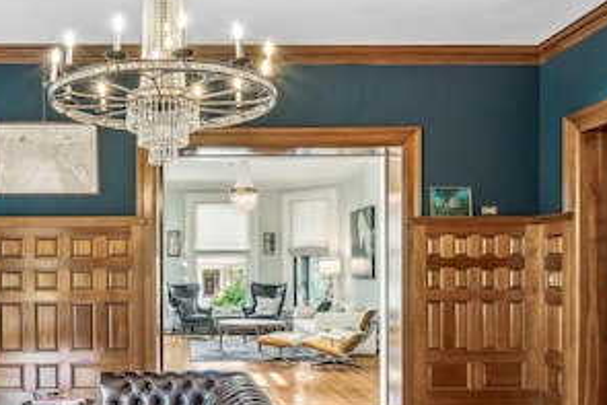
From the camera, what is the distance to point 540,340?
6459 millimetres

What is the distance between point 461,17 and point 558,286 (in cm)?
236

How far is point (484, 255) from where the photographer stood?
6564 mm

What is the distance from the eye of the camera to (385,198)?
692 cm

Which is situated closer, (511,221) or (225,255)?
(511,221)

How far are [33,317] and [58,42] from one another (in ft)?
7.87

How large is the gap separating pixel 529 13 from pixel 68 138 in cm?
387

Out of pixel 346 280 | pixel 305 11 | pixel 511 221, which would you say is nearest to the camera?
pixel 305 11

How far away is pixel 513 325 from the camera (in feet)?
21.5

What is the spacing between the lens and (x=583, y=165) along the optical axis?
614 cm

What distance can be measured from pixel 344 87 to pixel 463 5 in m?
1.25

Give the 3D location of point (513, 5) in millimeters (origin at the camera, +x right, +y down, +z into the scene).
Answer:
(1512, -1451, 5755)

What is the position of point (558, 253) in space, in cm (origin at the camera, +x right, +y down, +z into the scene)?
(208, 46, 629)

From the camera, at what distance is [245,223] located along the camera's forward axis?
14545 mm

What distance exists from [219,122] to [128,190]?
2894mm

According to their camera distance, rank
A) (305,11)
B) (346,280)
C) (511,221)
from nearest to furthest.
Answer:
(305,11), (511,221), (346,280)

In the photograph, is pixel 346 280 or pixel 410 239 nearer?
pixel 410 239

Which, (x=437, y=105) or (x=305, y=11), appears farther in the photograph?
(x=437, y=105)

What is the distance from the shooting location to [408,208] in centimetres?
651

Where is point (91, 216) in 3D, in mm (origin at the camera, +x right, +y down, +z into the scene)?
(-1870, 118, 5885)

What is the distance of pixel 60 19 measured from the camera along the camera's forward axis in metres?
5.34

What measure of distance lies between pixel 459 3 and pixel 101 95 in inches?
134

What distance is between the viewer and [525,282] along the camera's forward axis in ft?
21.6
